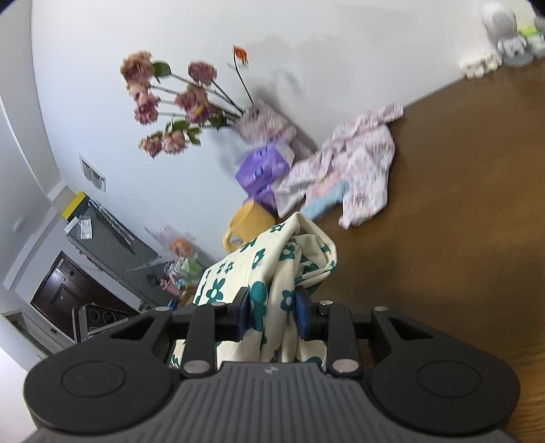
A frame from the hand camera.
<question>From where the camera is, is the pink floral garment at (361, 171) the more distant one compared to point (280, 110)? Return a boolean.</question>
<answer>false</answer>
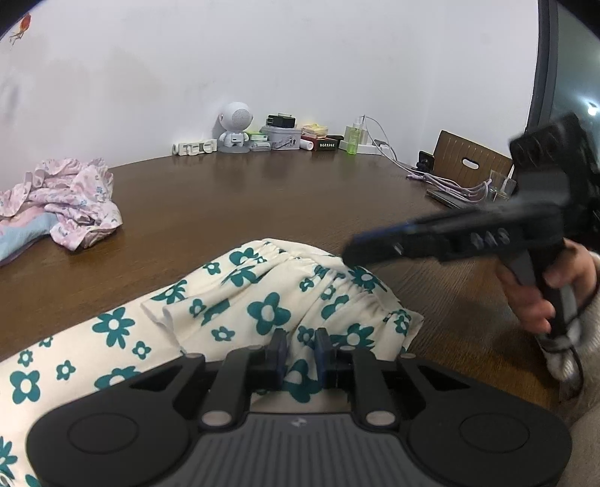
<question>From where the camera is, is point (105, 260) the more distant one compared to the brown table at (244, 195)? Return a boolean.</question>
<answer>false</answer>
